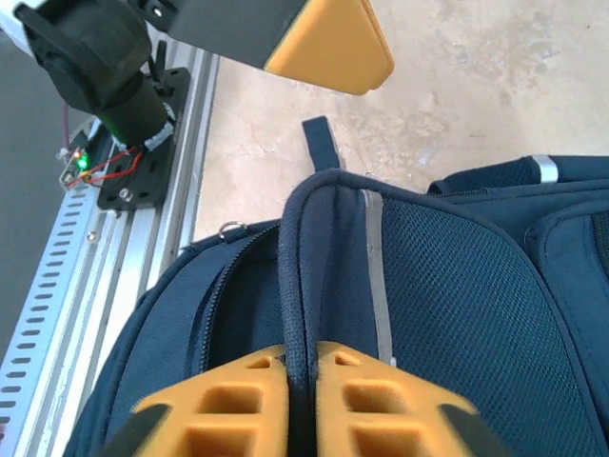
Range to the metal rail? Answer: 350 millimetres.
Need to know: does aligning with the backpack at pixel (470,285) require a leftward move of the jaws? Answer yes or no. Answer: No.
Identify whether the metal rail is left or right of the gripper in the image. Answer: Left.
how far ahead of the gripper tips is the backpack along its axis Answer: 47 millimetres.
